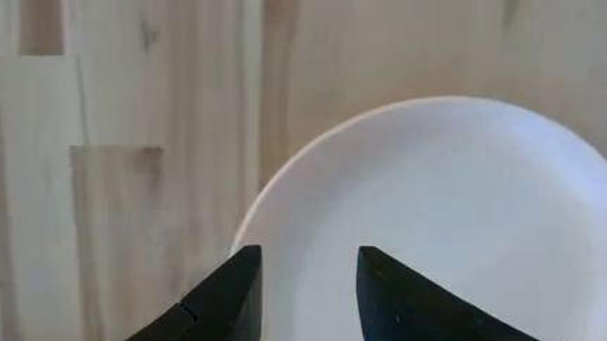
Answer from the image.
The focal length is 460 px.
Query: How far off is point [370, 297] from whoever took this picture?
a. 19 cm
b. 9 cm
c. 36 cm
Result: b. 9 cm
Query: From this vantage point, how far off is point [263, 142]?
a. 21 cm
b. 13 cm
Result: a. 21 cm
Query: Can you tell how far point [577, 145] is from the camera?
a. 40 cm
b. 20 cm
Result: b. 20 cm
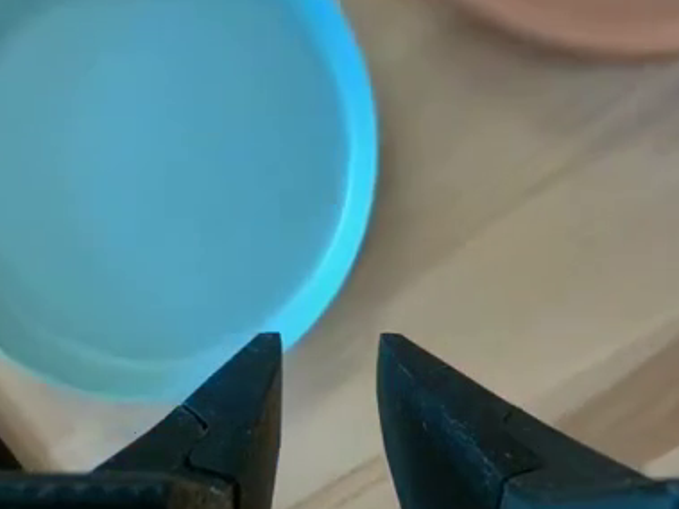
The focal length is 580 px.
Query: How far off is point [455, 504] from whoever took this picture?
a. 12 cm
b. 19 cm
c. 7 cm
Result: c. 7 cm
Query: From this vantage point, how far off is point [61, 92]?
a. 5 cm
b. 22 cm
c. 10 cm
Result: b. 22 cm
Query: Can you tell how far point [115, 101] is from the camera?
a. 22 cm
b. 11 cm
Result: a. 22 cm
